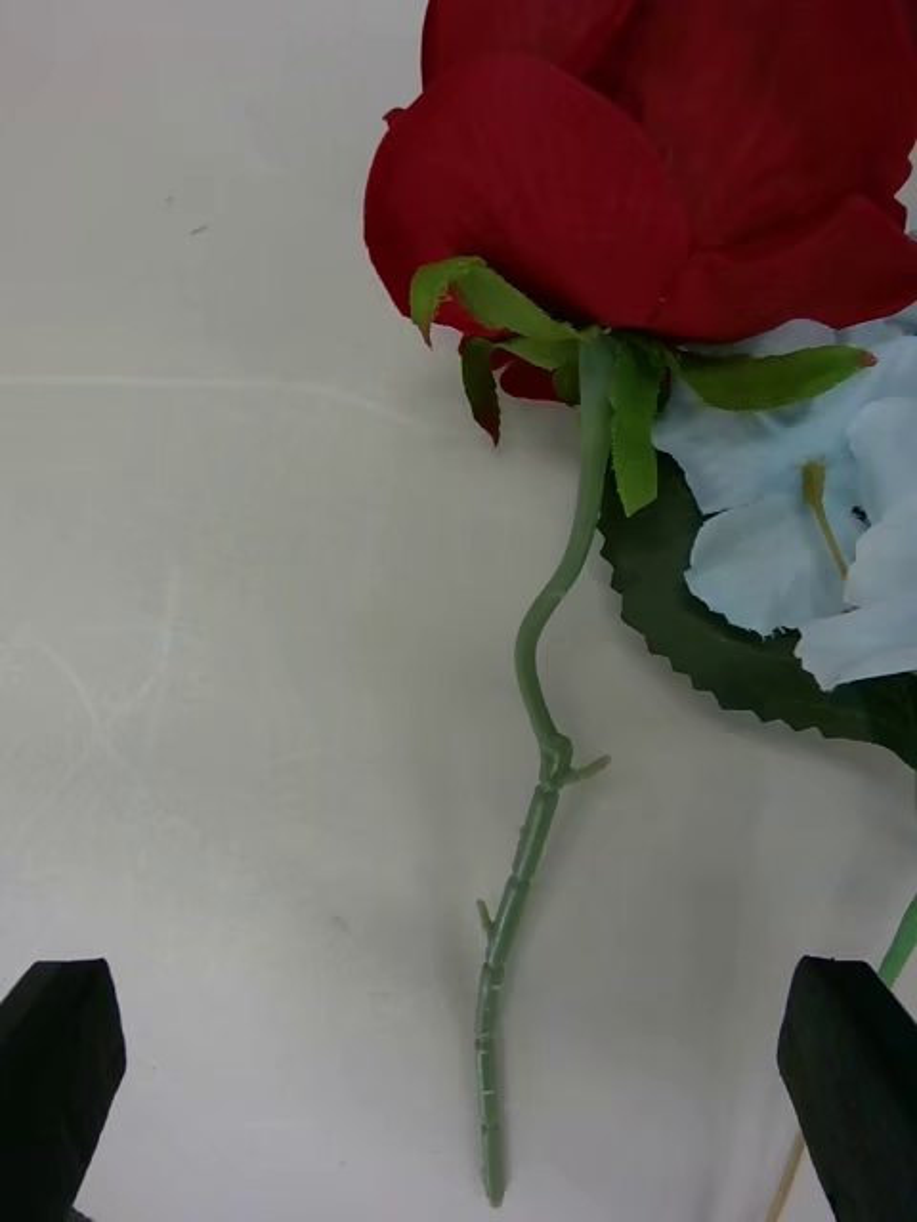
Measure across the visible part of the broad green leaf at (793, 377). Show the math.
Actual span ≈ 2.6 cm
Edge pixels: (689, 382), (853, 375)
Span in pixels = √((853 − 689)² + (382 − 375)²) = 164 px
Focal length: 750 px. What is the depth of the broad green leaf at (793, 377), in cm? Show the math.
Depth = focal length × actual span / span in pixels = 750 × 2.6 / 164 = 11.9 cm
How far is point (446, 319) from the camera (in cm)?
13.5
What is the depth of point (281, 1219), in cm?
24.4
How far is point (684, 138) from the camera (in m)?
0.100
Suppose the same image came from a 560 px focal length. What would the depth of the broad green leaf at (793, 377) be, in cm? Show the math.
Depth = focal length × actual span / span in pixels = 560 × 2.6 / 164 = 8.9 cm
